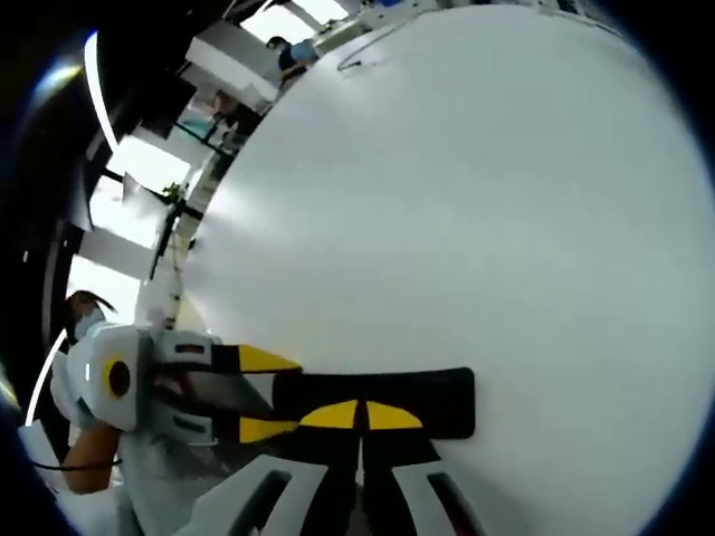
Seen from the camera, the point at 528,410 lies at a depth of 8.5cm.
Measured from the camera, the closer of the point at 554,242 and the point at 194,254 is the point at 554,242.
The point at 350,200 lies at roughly 20.5cm from the camera.
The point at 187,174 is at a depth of 242.1cm.
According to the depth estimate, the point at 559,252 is 9.6cm from the camera.
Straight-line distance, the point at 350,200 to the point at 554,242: 16.9cm.
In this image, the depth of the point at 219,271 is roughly 35.5cm.
